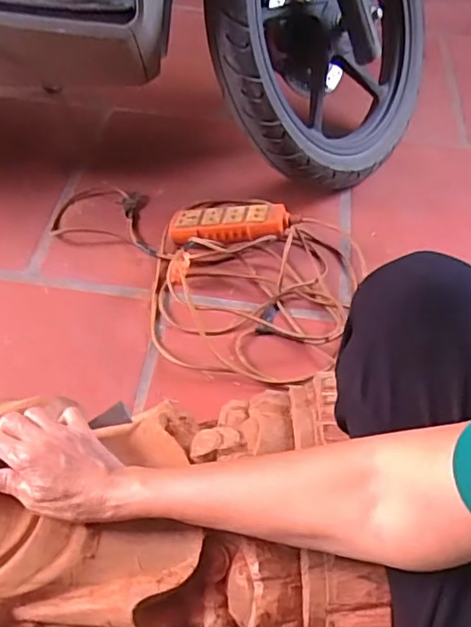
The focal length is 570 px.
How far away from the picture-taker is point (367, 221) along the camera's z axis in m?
1.057

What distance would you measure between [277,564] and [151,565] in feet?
0.350

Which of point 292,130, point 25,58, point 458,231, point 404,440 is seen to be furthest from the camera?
point 458,231

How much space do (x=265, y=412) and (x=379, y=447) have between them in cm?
20.8

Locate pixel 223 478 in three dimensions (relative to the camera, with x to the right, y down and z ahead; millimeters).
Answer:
(-9, 125, 426)

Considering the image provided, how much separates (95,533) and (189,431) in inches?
5.40

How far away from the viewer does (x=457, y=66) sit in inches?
57.00

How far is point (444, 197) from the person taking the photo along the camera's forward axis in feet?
3.648

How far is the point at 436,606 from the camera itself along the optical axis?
0.390 metres

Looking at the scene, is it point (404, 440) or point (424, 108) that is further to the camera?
point (424, 108)

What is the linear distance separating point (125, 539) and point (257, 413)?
0.172m

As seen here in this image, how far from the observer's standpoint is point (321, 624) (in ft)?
1.475

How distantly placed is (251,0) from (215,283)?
41.9cm

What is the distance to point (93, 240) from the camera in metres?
0.954

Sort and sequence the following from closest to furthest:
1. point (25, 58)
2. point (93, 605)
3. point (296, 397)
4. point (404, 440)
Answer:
point (404, 440) < point (93, 605) < point (296, 397) < point (25, 58)

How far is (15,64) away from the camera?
0.781m

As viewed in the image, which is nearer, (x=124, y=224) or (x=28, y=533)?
(x=28, y=533)

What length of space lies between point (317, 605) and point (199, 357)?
42.2 cm

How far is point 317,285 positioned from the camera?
91.7cm

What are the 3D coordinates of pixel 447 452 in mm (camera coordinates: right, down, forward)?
(120, 79, 323)

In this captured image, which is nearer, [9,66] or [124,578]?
[124,578]

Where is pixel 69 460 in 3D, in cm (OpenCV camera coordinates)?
(-14.2, 12.6, 48.2)

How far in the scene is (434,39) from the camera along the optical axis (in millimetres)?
1482
